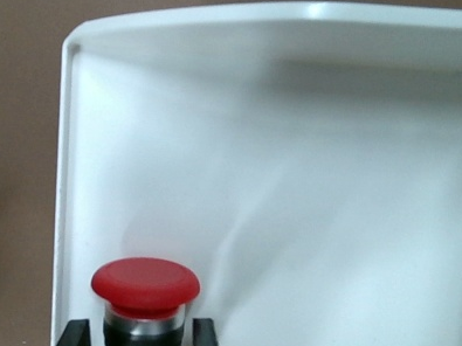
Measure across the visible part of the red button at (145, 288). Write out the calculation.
Physical size ≈ 3.6 cm
Endpoints: (92, 288), (200, 288)
Size in pixels = 200 - 92 = 108 px
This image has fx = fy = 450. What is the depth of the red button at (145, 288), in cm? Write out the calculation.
Distance from the camera = focal length × physical size / size in pixels = 450 × 3.6 / 108 = 15.0 cm
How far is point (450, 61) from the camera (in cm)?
15.9
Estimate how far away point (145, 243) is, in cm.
17.5
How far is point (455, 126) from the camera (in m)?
0.173
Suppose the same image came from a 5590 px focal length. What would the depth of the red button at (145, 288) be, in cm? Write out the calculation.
Distance from the camera = focal length × physical size / size in pixels = 5590 × 3.6 / 108 = 186.3 cm
